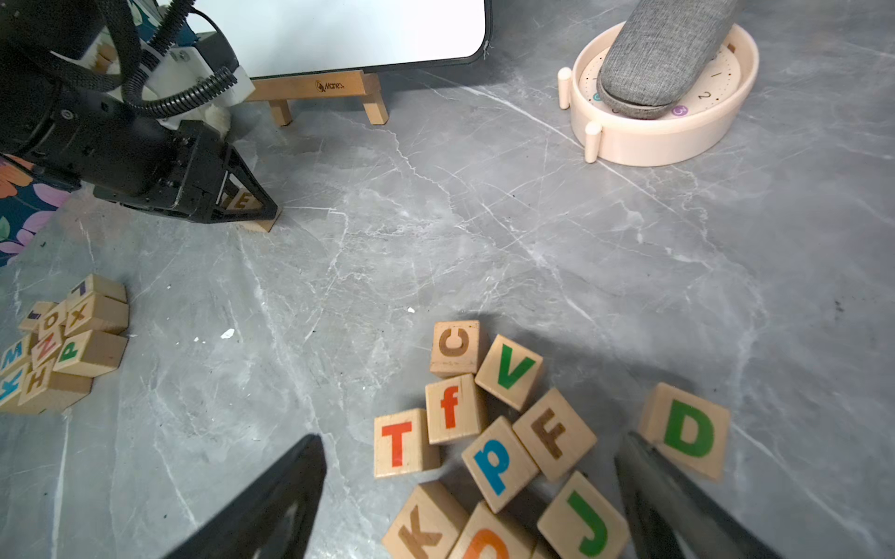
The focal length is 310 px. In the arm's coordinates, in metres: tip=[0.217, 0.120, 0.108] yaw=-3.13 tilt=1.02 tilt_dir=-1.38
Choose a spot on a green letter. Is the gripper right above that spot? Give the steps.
Green letter: at (694, 449)
Spot straight below the gripper: (504, 459)
Gap right in the picture ~ 0.086 m
Gap up in the picture ~ 0.003 m
Picture right, in the arm's axes = (cos(yaw), sin(yaw)) = (cos(-3.13), sin(-3.13)) = (-1.000, -0.012)
Picture up, in the arm's axes = (-sin(yaw), cos(yaw)) = (0.012, -1.000)
Move = gap right * picture right + gap up * picture up = 0.086 * (-1.000, -0.012) + 0.003 * (0.012, -1.000) = (-0.086, -0.004) m
Target = tip + move = (0.217, 0.120) + (-0.086, -0.004) = (0.131, 0.116) m
Distance to move = sqrt((-0.086)**2 + (-0.004)**2) = 0.086 m
Lined up (within 0.02 m)? 0.086 >= 0.02, so no
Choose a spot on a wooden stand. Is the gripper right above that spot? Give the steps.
Wooden stand: at (337, 84)
Spot straight below the gripper: (504, 459)
Gap right in the picture ~ -0.146 m
Gap up in the picture ~ 0.315 m
Picture right, in the arm's axes = (cos(yaw), sin(yaw)) = (cos(-3.13), sin(-3.13)) = (-1.000, -0.012)
Picture up, in the arm's axes = (-sin(yaw), cos(yaw)) = (0.012, -1.000)
Move = gap right * picture right + gap up * picture up = -0.146 * (-1.000, -0.012) + 0.315 * (0.012, -1.000) = (0.150, -0.313) m
Target = tip + move = (0.217, 0.120) + (0.150, -0.313) = (0.367, -0.193) m
Distance to move = sqrt(0.150**2 + (-0.313)**2) = 0.347 m
Lined up (within 0.02 m)? 0.347 >= 0.02, so no
